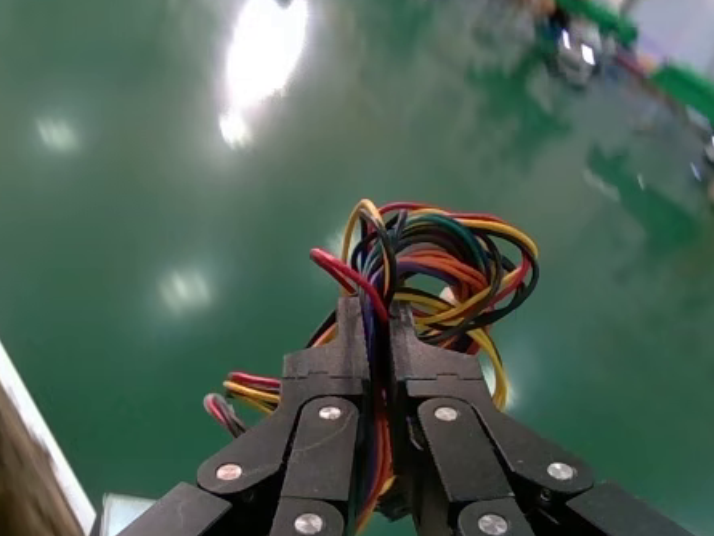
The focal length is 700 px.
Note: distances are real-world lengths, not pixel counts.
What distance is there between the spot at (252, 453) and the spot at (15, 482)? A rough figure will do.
Straight line: 44 centimeters.
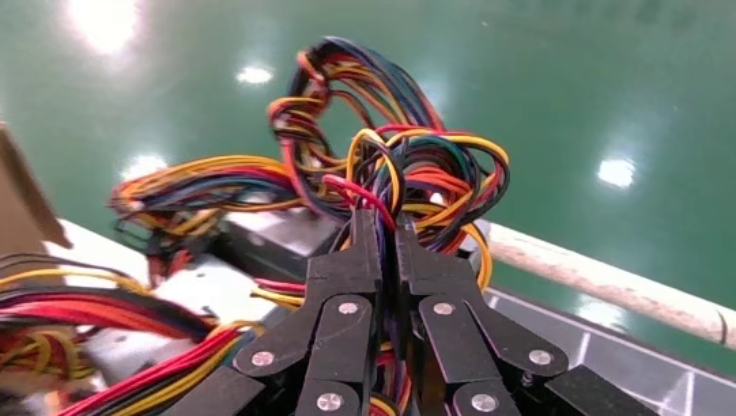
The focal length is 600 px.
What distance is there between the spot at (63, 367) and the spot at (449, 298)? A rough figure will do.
Straight line: 28 centimeters.
